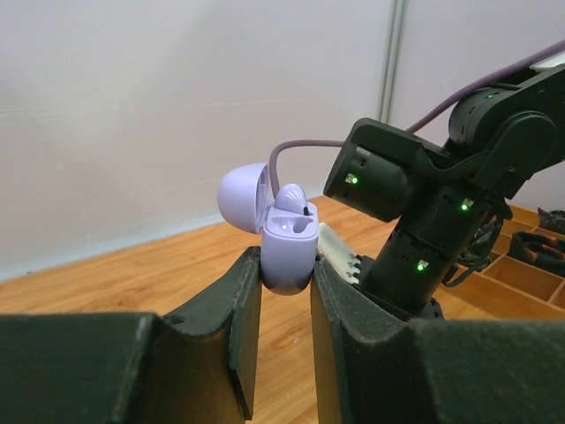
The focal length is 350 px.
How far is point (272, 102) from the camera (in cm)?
74.0
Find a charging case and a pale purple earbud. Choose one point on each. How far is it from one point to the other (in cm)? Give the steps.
Charging case: at (289, 240), depth: about 12.2 cm
Pale purple earbud: at (291, 196), depth: about 13.8 cm
Offset in the image plane: about 1.6 cm
Depth offset = 13.8 - 12.2 = 1.6 cm
Distance = sqrt(offset in the image plane^2 + depth offset^2) = sqrt(1.6^2 + 1.6^2) = 2.3 cm
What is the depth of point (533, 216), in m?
0.71
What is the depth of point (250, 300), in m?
0.09
